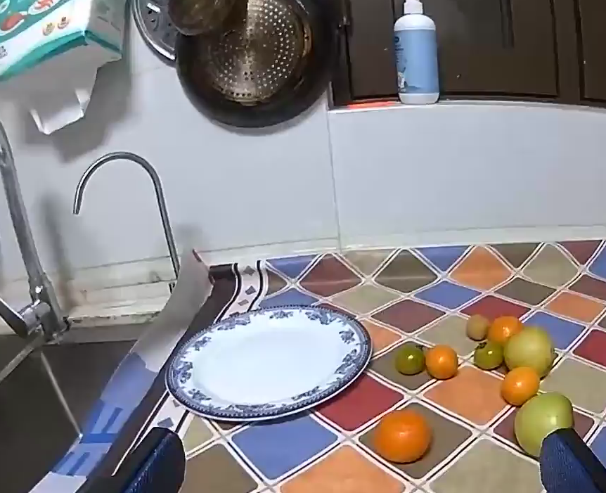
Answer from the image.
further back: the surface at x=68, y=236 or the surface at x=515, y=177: the surface at x=68, y=236
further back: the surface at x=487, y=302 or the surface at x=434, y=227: the surface at x=434, y=227
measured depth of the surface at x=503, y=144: 570 mm
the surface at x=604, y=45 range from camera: 545 mm
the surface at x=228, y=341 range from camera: 500 mm
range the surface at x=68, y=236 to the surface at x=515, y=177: 750 mm
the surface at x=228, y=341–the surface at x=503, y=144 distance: 465 mm
